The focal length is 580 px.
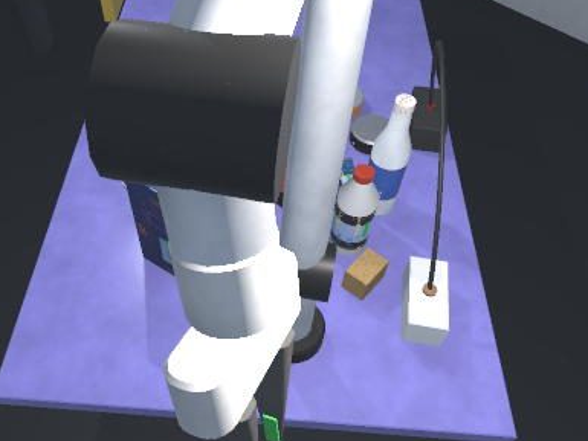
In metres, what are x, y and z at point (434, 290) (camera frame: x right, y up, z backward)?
(0.203, -0.104, -0.874)

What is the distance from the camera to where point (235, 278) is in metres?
0.29

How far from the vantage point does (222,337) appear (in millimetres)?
312

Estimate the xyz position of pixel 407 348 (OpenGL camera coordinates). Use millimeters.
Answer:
(165, -191, -879)

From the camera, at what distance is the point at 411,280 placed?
2.915ft

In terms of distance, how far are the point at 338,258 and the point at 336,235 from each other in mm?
43

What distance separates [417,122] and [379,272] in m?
0.34

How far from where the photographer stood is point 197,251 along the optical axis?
280 mm

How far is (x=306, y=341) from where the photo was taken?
83.4cm

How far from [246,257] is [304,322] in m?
0.53

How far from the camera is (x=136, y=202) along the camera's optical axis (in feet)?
2.68

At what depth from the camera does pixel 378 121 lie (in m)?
1.14

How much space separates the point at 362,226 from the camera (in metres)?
0.92

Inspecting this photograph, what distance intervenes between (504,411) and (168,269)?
53.0 cm

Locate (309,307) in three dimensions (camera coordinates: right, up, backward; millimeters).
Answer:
(19, -116, -768)

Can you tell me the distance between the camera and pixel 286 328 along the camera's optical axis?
37.3 cm
